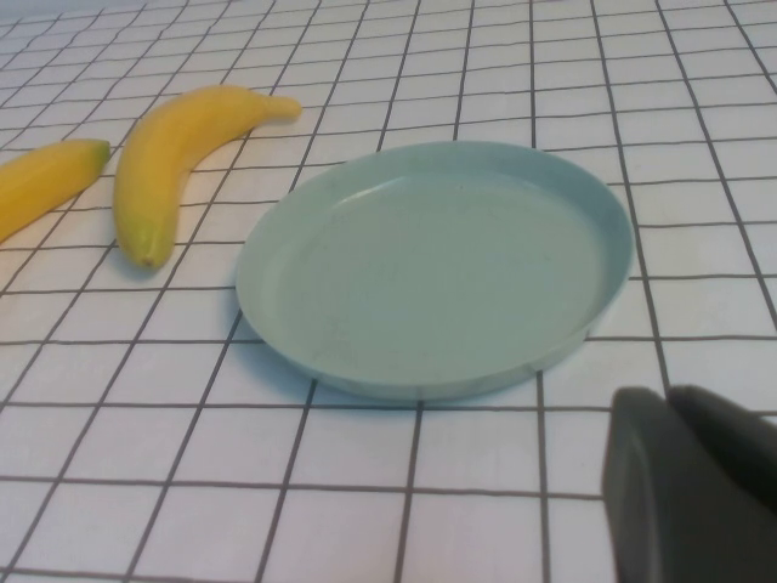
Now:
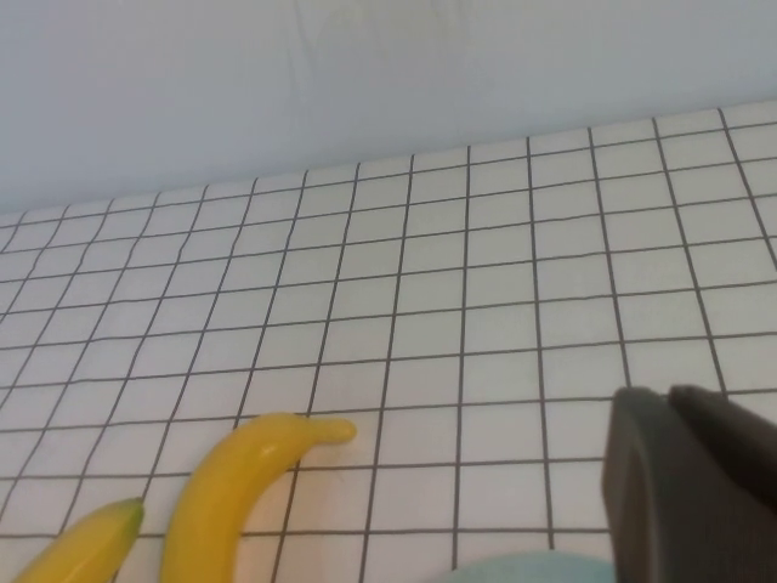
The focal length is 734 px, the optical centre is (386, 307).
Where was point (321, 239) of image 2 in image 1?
[287, 23]
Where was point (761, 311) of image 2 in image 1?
[650, 44]
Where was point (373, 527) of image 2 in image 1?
[306, 164]
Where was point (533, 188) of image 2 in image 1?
out of view
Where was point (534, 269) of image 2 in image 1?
[470, 32]
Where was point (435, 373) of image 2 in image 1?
[374, 87]
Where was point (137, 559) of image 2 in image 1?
[100, 187]
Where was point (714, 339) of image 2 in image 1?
[608, 60]
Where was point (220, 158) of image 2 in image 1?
out of view
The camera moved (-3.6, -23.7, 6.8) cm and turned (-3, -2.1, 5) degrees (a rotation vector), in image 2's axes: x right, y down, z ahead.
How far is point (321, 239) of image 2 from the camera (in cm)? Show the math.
Match in image 1: (287, 23)
Lens distortion: small
Corrected for the turn = (287, 23) rotated by (3, 2.1, -5) degrees = (286, -12)
Parallax in y = -12 - 239 = -251 px
Pixels from centre = -12 - 307 = -319 px
Depth = (focal length * move down - pixels from centre * move ahead) / parallax = (734 * (-23.7) - (-319) * 6.8) / (-251) = (-17395.8 - (-2169.2)) / (-251) = -15226.6 / (-251) = 60.7 cm
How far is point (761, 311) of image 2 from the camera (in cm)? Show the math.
Match in image 1: (650, 44)
Lens distortion: small
Corrected for the turn = (650, 44) rotated by (3, 2.1, -5) degrees = (660, -28)
Parallax in y = -28 - 311 = -339 px
Pixels from centre = -28 - 307 = -335 px
Depth = (focal length * move down - pixels from centre * move ahead) / parallax = (734 * (-23.7) - (-335) * 6.8) / (-339) = (-17395.8 - (-2278)) / (-339) = -15117.8 / (-339) = 44.6 cm
